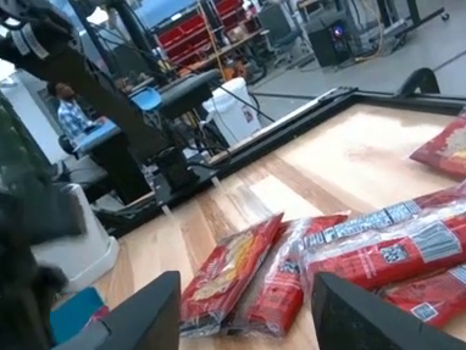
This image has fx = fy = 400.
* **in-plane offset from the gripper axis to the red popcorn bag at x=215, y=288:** 0.6 cm left, 14.3 cm down
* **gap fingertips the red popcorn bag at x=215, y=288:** 28.4 cm
